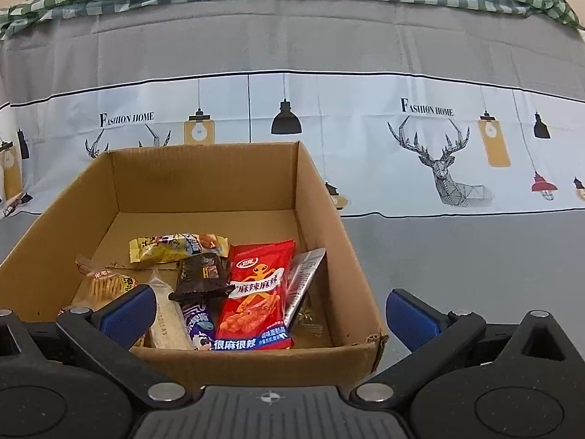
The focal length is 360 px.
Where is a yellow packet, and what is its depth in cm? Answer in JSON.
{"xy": [160, 249], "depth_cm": 38.2}
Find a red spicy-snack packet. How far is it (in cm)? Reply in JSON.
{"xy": [252, 311], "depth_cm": 27.9}
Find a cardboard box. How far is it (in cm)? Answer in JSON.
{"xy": [257, 193], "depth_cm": 49.9}
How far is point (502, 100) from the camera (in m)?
0.65
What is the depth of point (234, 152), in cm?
46.7
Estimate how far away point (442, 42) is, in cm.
65.2
